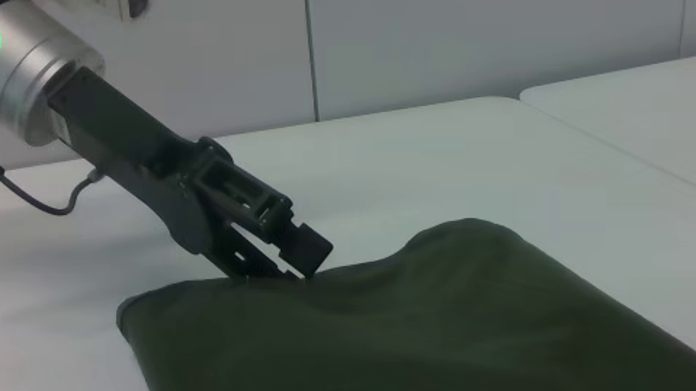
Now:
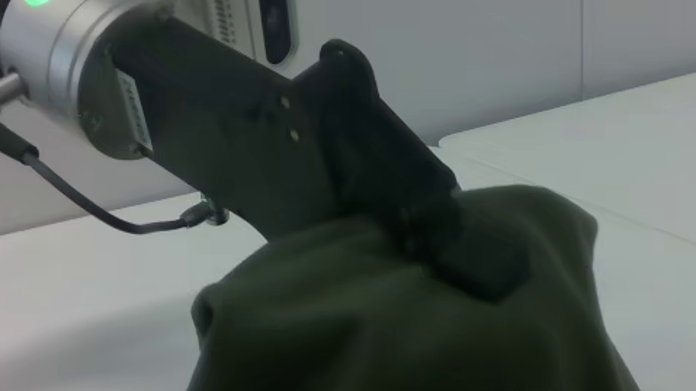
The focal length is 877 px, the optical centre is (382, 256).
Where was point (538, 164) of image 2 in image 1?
[626, 129]
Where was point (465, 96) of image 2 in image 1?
[553, 47]
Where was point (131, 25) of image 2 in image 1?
moved
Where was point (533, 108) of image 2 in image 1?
[625, 64]
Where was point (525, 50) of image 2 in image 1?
[622, 0]
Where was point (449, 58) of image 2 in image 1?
[540, 6]
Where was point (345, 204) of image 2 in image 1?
moved
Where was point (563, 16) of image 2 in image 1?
out of view
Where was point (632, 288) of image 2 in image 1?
out of view
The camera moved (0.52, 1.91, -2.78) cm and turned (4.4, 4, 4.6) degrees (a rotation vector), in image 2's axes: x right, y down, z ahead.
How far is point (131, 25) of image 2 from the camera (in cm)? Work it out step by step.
In image 1: it moved, so can't triangulate
Depth by eye ≈ 33.4 cm
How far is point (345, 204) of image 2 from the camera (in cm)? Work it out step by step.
In image 1: it moved, so can't triangulate
Depth by eye ≈ 29.8 cm
